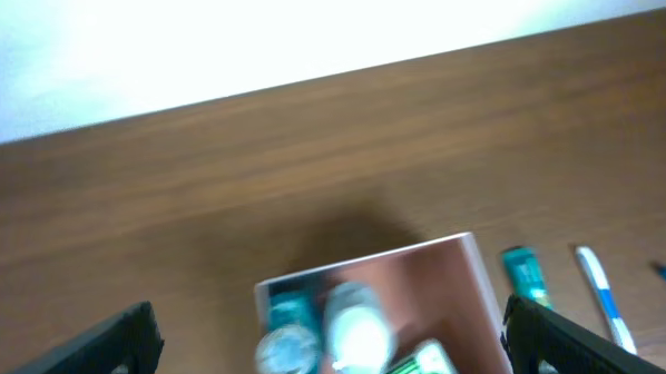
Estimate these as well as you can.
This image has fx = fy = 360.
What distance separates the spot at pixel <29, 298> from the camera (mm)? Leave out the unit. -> 393
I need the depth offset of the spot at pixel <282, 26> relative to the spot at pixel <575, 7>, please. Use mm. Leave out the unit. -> -88
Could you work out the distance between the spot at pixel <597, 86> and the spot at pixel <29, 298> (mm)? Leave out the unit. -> 748
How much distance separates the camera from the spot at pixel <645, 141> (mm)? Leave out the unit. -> 462
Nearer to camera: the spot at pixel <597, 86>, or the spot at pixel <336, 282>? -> spot at pixel <336, 282>
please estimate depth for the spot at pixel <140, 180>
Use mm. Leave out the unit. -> 437
